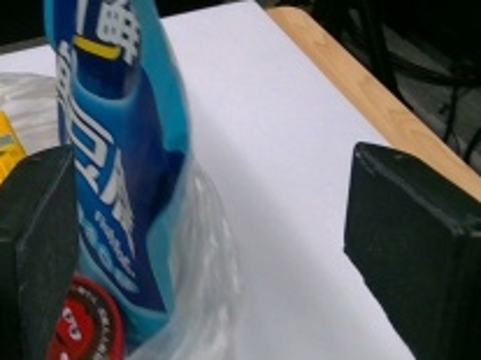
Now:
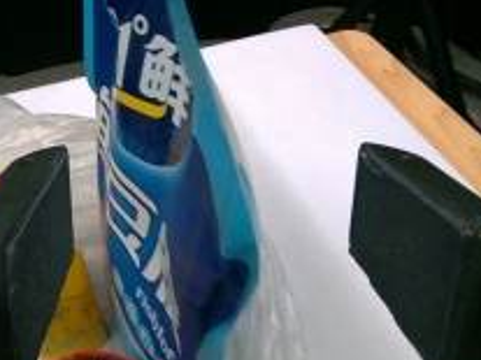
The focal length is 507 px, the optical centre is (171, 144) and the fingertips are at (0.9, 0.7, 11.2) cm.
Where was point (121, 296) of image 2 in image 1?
[82, 223]
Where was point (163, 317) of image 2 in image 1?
[119, 231]
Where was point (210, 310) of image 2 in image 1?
[158, 203]
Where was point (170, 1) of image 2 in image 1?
out of view
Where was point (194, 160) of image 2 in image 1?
[143, 88]
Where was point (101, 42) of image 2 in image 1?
out of view
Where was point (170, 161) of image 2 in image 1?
[123, 95]
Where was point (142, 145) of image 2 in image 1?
[99, 82]
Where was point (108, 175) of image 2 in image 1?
[68, 118]
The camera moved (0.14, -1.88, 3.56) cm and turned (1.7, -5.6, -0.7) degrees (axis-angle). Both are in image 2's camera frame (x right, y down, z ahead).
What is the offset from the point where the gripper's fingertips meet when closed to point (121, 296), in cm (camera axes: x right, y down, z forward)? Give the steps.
Match in image 1: (82, 223)
Lens distortion: small
Corrected for the turn = (82, 223) rotated by (-1.7, 5.6, 0.7) degrees = (131, 237)
Disparity in y = 237 - 296 = -59 px
Pixels from centre = 237 - 144 = 93 px
Depth = (focal length · move down - pixels from centre · move ahead) / disparity = (507 · (-1.88) - 93 · 3.56) / (-59) = (-953.16 - 331.08) / (-59) = -1284.24 / (-59) = 21.8 cm
Right of the camera = (x - centre x) · depth / focal length = (121 - 171) · 21.8 / 507 = -2.1 cm
Down from the camera = (y - centre y) · depth / focal length = (296 - 144) · 21.8 / 507 = 6.5 cm
From the fingertips = (right, down, depth) - fingertips = (-2.1, 6.5, 21.8) - (0.9, 0.7, 11.2) = (-3.0, 5.8, 10.6) cm
Between the fingers? no
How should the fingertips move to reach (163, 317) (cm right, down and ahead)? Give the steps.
Match in image 1: (119, 231)
Lens distortion: small
Corrected for the turn = (119, 231) rotated by (-1.7, 5.6, 0.7) degrees = (167, 246)
Disparity in y = 246 - 317 = -71 px
Pixels from centre = 246 - 144 = 102 px
Depth = (focal length · move down - pixels from centre · move ahead) / disparity = (507 · (-1.88) - 102 · 3.56) / (-71) = (-953.16 - 363.12) / (-71) = -1316.28 / (-71) = 18.5 cm
Right of the camera = (x - centre x) · depth / focal length = (163 - 171) · 18.5 / 507 = -0.3 cm
Down from the camera = (y - centre y) · depth / focal length = (317 - 144) · 18.5 / 507 = 6.3 cm
From the fingertips = (right, down, depth) - fingertips = (-0.3, 6.3, 18.5) - (0.9, 0.7, 11.2) = (-1.2, 5.6, 7.3) cm
Between the fingers? no
